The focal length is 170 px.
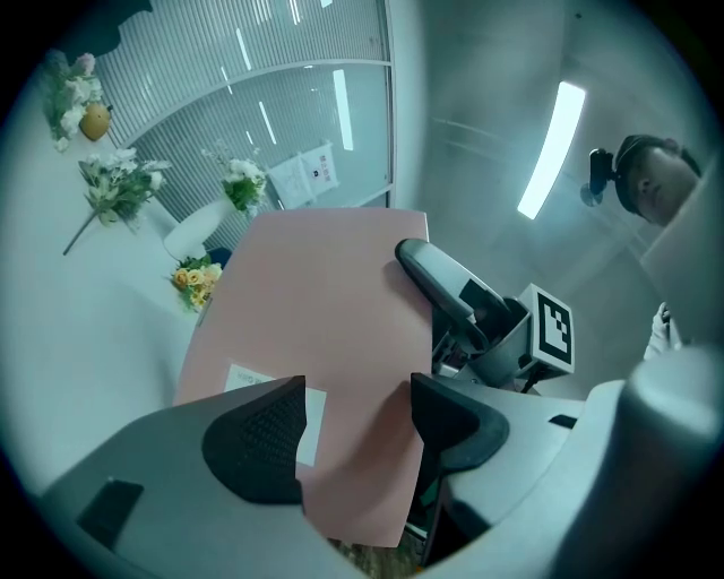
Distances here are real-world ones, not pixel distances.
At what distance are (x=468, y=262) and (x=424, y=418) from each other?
301.3cm

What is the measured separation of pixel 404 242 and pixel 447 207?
279.5 centimetres

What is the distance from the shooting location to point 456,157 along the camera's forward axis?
1568mm

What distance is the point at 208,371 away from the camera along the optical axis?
10.1 centimetres

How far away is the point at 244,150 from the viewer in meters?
0.651

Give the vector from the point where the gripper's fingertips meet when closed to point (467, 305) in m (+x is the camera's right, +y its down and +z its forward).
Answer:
(0.071, -0.044, 0.002)

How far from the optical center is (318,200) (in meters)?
1.194

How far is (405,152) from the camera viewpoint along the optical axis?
1.425m

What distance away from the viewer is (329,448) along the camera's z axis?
7.9cm

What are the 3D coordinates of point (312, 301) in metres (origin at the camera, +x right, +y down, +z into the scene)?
(-0.032, 0.006, 0.115)

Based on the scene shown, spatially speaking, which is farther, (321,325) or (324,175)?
(324,175)

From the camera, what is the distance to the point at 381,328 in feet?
0.347

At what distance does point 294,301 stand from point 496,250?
9.961 feet

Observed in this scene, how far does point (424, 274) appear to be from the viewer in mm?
124

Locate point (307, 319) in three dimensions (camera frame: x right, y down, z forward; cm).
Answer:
(-3.5, 1.8, 11.1)

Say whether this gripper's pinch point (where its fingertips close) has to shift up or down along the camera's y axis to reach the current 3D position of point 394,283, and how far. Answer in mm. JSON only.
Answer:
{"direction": "up", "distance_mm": 61}

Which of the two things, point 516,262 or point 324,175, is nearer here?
point 324,175

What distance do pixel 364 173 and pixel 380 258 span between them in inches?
61.85

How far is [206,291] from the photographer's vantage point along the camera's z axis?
14.26 inches

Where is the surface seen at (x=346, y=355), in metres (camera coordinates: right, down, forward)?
(-0.008, 0.038, 0.101)

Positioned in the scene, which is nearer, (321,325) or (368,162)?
(321,325)

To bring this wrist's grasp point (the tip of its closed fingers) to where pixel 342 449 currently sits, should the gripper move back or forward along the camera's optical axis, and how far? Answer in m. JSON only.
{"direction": "back", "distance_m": 0.031}

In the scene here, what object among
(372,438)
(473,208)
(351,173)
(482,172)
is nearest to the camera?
(372,438)

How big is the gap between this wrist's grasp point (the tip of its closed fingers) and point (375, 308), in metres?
0.044

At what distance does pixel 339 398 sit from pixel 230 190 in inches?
22.04

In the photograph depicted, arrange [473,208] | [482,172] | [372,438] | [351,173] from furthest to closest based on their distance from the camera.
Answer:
[473,208] → [482,172] → [351,173] → [372,438]

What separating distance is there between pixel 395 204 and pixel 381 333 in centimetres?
211.7
